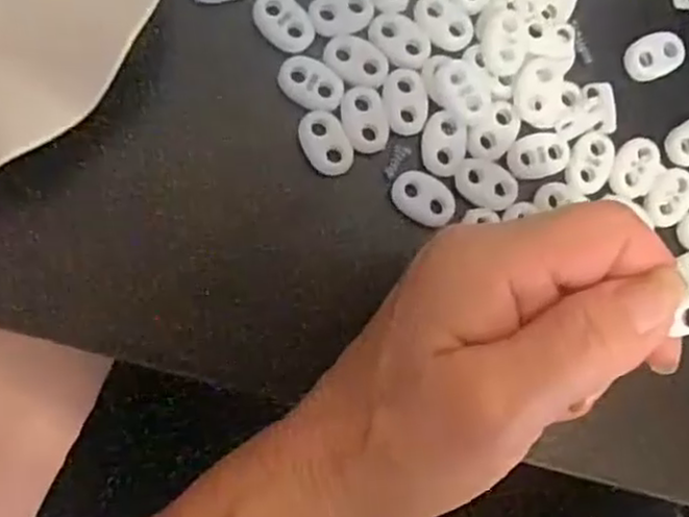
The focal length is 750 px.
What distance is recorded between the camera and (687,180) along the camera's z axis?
26.7 centimetres

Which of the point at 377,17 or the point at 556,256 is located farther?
the point at 377,17

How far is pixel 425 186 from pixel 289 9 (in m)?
0.075

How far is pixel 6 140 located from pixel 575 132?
0.611ft

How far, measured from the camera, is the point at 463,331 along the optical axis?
0.181 meters

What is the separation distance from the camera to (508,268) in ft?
0.601

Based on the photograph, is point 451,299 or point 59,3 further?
point 59,3

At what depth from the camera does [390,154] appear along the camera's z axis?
25.5cm

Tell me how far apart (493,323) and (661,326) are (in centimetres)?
4.4

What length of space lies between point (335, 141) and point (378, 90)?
0.93 inches

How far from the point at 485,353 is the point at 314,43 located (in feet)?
0.428

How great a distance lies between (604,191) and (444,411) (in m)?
0.128

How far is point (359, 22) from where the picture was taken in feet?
0.840

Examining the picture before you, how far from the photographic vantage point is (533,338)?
177mm

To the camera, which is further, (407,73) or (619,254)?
(407,73)

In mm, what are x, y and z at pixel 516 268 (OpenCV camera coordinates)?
(42, 3, 183)

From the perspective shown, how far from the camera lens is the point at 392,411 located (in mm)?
184

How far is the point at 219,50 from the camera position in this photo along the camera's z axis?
0.825 feet

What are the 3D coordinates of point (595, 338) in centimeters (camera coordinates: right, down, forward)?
(5.9, 1.9, 17.6)

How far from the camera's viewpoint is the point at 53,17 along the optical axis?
240 millimetres

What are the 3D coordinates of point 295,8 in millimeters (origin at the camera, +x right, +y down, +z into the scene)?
(-16, -84, 252)
